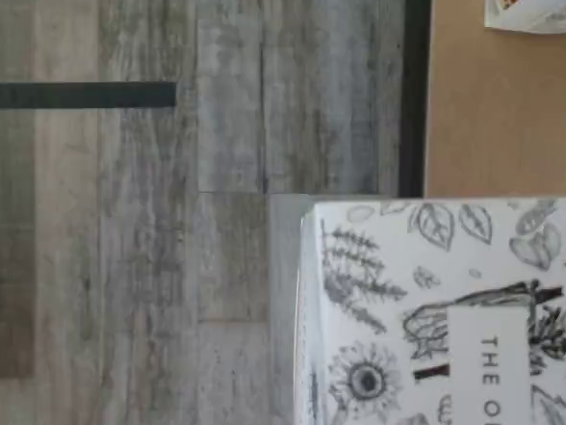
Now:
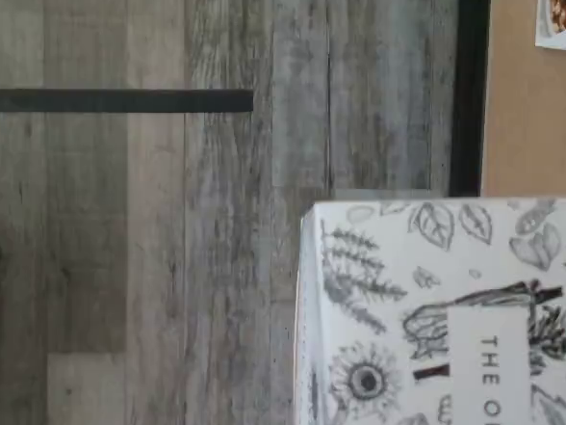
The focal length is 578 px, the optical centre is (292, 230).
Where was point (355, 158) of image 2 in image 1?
[293, 159]
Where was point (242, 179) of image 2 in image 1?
[164, 183]
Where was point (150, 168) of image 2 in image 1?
[60, 171]
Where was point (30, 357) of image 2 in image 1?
out of view
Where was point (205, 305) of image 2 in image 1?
[124, 324]
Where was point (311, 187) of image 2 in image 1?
[243, 192]
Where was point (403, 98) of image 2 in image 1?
[346, 91]
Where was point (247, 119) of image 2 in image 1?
[170, 115]
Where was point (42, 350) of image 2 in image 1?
out of view
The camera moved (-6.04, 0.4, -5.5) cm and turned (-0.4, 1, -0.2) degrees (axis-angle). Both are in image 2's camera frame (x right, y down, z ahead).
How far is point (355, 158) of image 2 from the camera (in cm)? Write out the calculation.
In image 1: (293, 159)
Lens distortion: small
Corrected for the turn = (293, 159) rotated by (0.4, -1, 0.2) degrees = (283, 155)
Parallax in x = 283 - 355 = -72 px
Pixels from centre = 283 - 292 = -9 px
Depth = (focal length * move right - pixels from centre * move ahead) / parallax = (578 * (-6.04) - (-9) * (-5.5)) / (-72) = (-3491.12 - 49.5) / (-72) = -3540.62 / (-72) = 49.2 cm
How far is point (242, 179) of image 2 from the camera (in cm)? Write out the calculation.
In image 1: (164, 183)
Lens distortion: small
Corrected for the turn = (164, 183) rotated by (0.4, -1, 0.2) degrees = (153, 178)
Parallax in x = 153 - 242 = -89 px
Pixels from centre = 153 - 292 = -139 px
Depth = (focal length * move right - pixels from centre * move ahead) / parallax = (578 * (-6.04) - (-139) * (-5.5)) / (-89) = (-3491.12 - 764.5) / (-89) = -4255.62 / (-89) = 47.8 cm
